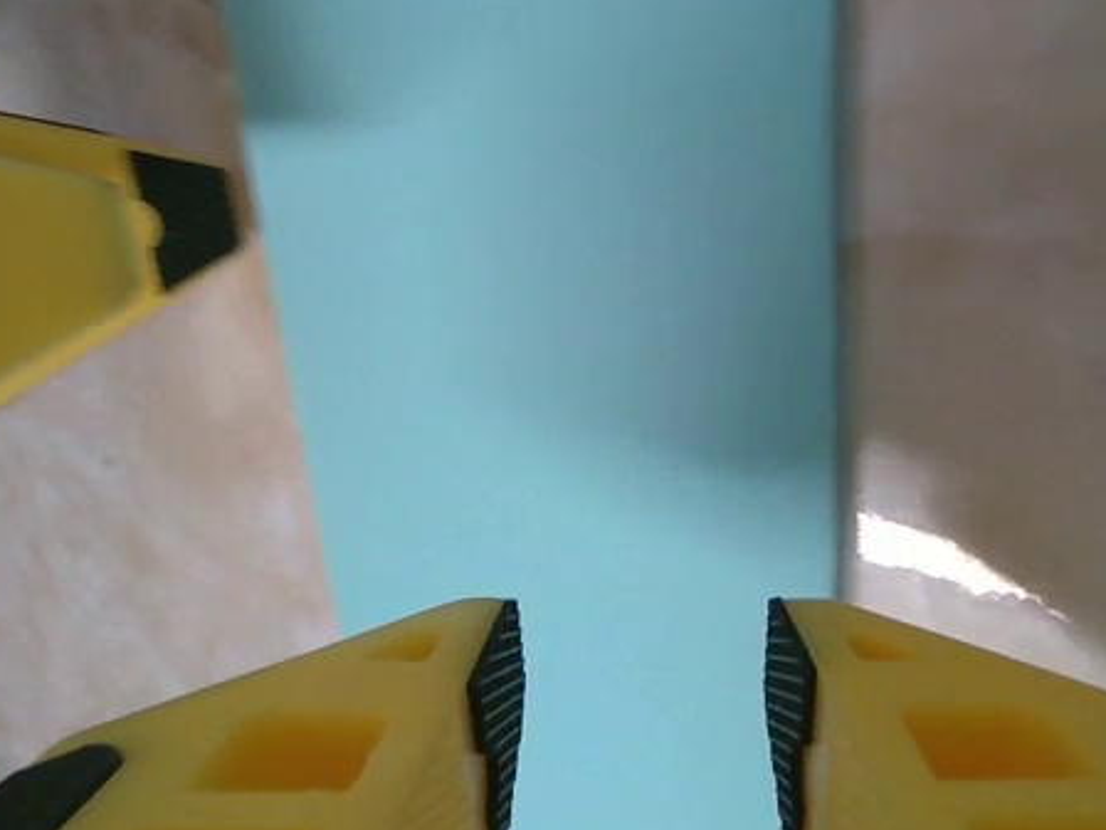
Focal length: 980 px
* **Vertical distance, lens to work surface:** 0.096 m.
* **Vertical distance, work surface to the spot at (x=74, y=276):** 0.048 m.
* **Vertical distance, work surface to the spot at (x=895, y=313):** 0.000 m.
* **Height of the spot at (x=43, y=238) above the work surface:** 0.051 m.
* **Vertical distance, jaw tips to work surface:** 0.029 m.
